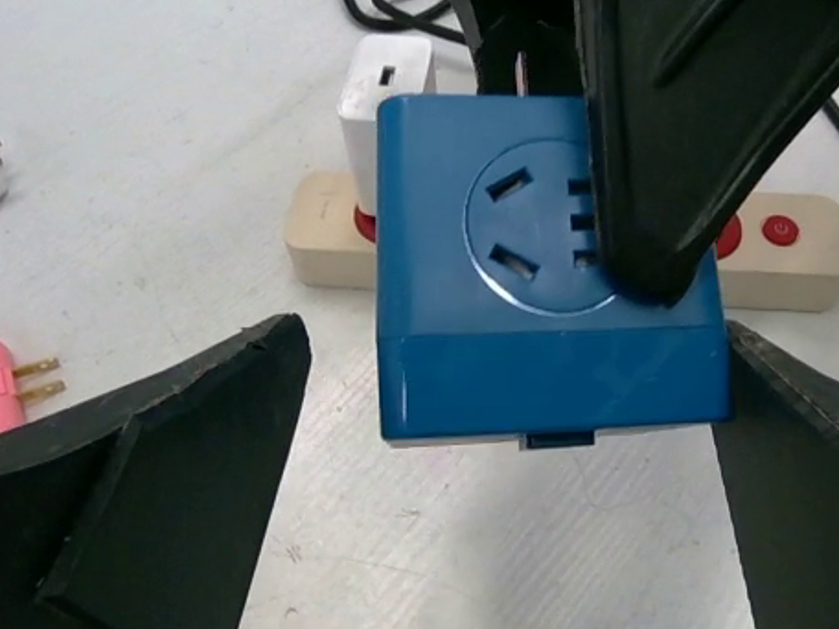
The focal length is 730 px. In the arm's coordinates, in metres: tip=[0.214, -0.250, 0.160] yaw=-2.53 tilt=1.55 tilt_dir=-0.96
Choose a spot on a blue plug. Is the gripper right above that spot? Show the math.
Blue plug: at (541, 284)
Spot straight below the gripper: (506, 547)
Gap right in the picture ~ 0.007 m
Gap up in the picture ~ -0.007 m (measured in the arm's xy plane; from this camera angle, the point appears above the landing spot)
Picture right, in the arm's axes = (cos(yaw), sin(yaw)) = (cos(-2.53), sin(-2.53)) = (-0.819, -0.574)
Picture up, in the arm's axes = (-sin(yaw), cos(yaw)) = (0.574, -0.819)
Move = gap right * picture right + gap up * picture up = 0.007 * (-0.819, -0.574) + (-0.007) * (0.574, -0.819) = (-0.010, 0.002) m
New position = tip + move = (0.214, -0.250) + (-0.010, 0.002) = (0.204, -0.248) m
Distance to move = sqrt((-0.010)**2 + 0.002**2) = 0.010 m
Lined up (within 0.02 m)? 0.010 < 0.02, so yes
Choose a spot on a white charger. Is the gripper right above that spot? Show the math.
White charger: at (363, 122)
Spot straight below the gripper: (506, 547)
Gap right in the picture ~ -0.056 m
Gap up in the picture ~ 0.127 m
Picture right, in the arm's axes = (cos(yaw), sin(yaw)) = (cos(-2.53), sin(-2.53)) = (-0.819, -0.574)
Picture up, in the arm's axes = (-sin(yaw), cos(yaw)) = (0.574, -0.819)
Move = gap right * picture right + gap up * picture up = -0.056 * (-0.819, -0.574) + 0.127 * (0.574, -0.819) = (0.119, -0.072) m
New position = tip + move = (0.214, -0.250) + (0.119, -0.072) = (0.333, -0.322) m
Distance to move = sqrt(0.119**2 + (-0.072)**2) = 0.139 m
Lined up (within 0.02 m)? 0.139 >= 0.02, so no
